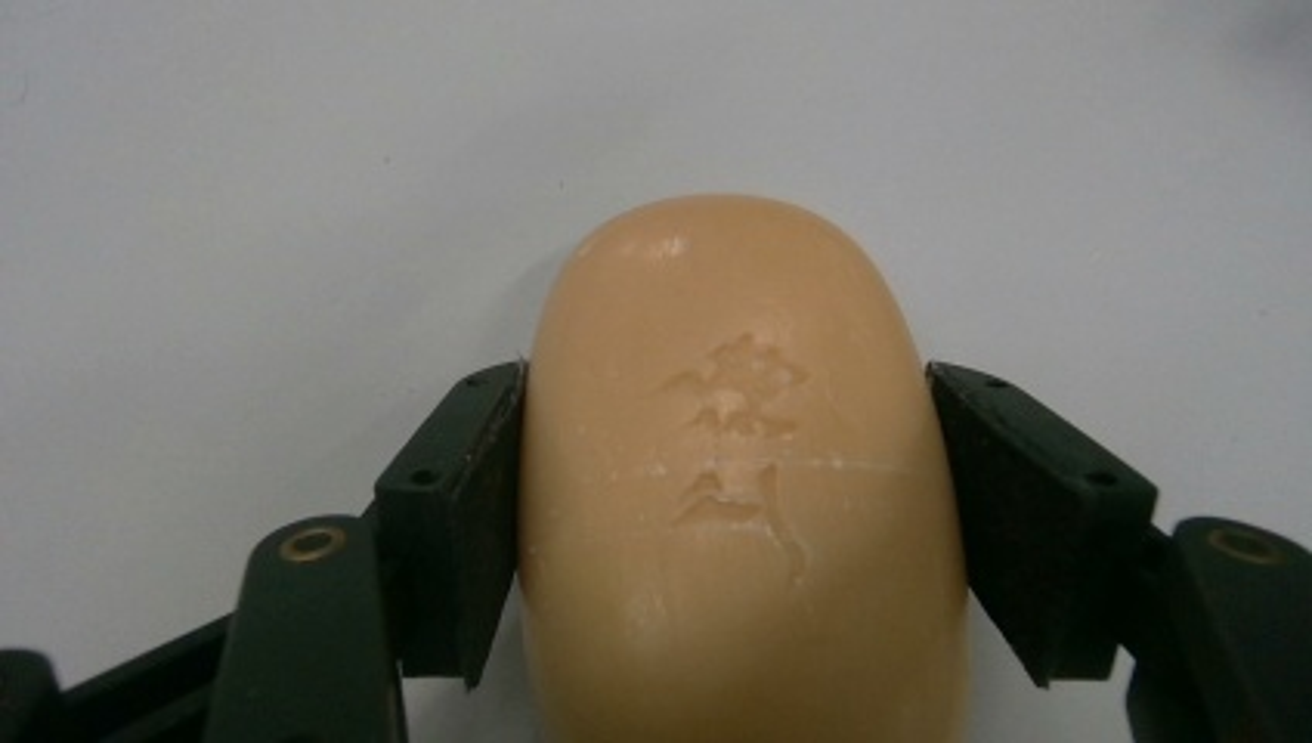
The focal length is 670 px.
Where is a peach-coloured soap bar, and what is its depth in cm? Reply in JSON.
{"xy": [744, 580], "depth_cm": 7.0}
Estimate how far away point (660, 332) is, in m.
0.084
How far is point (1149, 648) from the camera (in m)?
0.065
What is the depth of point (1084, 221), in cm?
13.4
